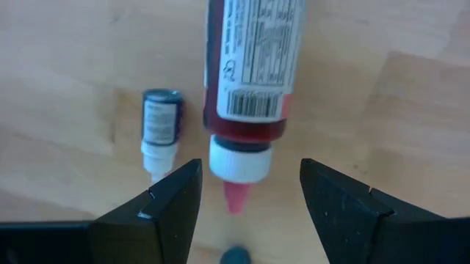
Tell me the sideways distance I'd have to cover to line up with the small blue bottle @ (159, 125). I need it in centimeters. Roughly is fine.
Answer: 4 to the left
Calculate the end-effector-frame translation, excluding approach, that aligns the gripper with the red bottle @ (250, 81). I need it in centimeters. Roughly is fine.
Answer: 1 to the left, 4 up
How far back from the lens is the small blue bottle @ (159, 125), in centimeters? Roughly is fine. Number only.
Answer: 11
